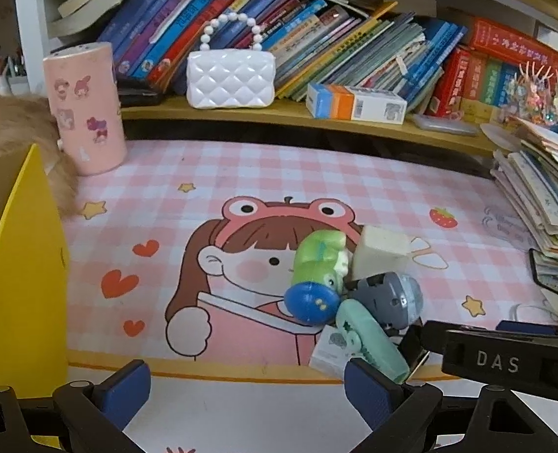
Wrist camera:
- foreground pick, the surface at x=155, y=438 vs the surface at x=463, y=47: The surface at x=155, y=438
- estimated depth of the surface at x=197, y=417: 8.0 in
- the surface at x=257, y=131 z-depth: 21.4 in
